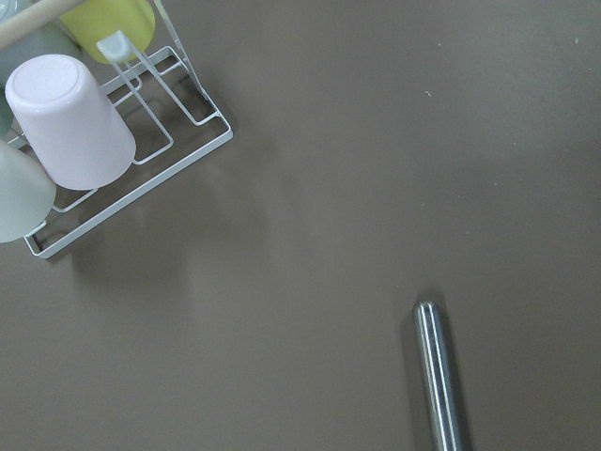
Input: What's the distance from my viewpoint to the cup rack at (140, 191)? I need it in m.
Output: 0.435
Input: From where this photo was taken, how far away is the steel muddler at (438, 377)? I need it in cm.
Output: 37.1
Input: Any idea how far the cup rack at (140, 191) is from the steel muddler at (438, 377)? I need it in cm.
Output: 32.7
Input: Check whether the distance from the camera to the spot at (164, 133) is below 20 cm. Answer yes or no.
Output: no
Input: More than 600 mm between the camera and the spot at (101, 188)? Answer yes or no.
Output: no
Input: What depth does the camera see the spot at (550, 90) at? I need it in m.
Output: 0.452
